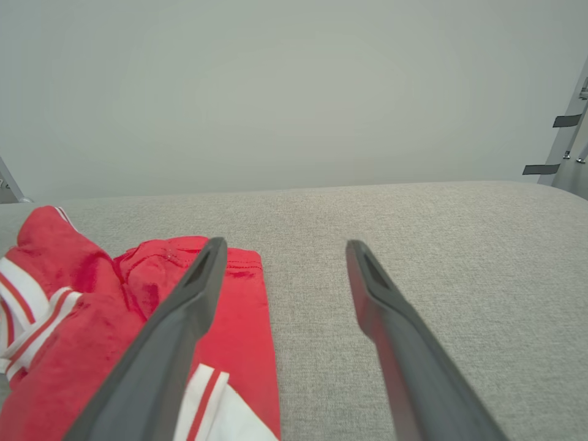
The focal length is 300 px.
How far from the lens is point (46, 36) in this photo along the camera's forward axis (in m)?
0.502

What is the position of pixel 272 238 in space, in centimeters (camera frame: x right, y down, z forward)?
(-2.2, 1.9, 30.3)

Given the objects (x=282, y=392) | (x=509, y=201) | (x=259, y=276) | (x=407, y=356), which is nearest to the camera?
(x=407, y=356)

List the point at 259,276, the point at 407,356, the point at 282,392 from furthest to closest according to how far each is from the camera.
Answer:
1. the point at 259,276
2. the point at 282,392
3. the point at 407,356

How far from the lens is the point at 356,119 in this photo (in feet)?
1.847

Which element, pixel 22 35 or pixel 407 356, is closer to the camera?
pixel 407 356

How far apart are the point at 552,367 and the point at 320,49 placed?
0.502 meters

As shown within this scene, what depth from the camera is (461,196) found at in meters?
0.374

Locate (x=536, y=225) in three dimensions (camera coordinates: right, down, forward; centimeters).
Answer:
(24.7, 0.5, 31.5)

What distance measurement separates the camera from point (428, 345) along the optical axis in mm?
68

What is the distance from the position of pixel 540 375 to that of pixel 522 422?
0.036 meters

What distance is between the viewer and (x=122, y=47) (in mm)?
509

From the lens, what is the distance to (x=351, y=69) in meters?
0.515

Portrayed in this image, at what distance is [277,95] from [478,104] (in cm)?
35.4

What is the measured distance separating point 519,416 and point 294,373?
12.3cm

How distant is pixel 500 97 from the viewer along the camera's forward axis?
52.7cm

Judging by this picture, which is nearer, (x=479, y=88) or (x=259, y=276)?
(x=259, y=276)

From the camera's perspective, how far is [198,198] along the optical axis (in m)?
0.399

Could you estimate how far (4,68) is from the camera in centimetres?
53.6

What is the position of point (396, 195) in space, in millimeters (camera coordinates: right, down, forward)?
(129, -31, 386)

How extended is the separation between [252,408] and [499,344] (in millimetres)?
161

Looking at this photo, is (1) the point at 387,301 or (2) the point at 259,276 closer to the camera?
(1) the point at 387,301

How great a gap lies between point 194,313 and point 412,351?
0.179 ft
